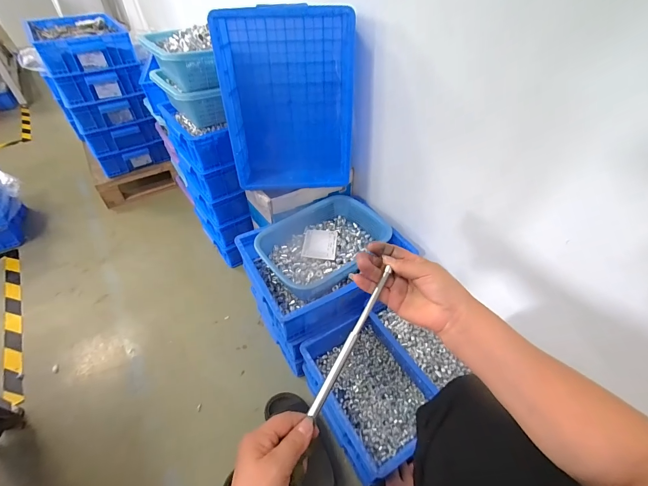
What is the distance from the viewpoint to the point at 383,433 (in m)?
0.671

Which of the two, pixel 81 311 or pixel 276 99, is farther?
pixel 81 311

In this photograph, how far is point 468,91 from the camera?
0.604 m

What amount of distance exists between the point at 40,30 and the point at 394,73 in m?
1.398

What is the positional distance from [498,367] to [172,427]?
2.675 feet

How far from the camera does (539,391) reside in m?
0.304

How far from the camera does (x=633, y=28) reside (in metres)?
0.391

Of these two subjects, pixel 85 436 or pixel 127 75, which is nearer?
pixel 85 436

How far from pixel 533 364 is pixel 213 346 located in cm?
87.3

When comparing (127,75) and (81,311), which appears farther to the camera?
(127,75)

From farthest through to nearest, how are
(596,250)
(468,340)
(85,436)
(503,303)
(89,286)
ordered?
(89,286) → (85,436) → (503,303) → (596,250) → (468,340)

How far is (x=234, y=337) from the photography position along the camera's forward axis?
0.978 metres

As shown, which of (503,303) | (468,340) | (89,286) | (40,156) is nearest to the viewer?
(468,340)

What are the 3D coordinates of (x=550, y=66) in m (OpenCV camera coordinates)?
(0.357, -0.279, 0.491)

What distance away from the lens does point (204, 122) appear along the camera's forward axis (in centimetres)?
85.8

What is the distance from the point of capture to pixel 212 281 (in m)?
1.129

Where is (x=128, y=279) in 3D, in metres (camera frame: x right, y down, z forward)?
(-0.699, 0.130, 1.111)

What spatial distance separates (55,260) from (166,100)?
2.410 feet

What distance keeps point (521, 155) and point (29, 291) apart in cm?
150.7

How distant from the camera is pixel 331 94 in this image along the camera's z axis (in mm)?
833

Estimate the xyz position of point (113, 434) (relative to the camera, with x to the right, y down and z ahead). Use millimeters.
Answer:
(-531, 483, 785)

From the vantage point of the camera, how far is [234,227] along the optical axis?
106.2cm

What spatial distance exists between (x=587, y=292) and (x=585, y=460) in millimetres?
377
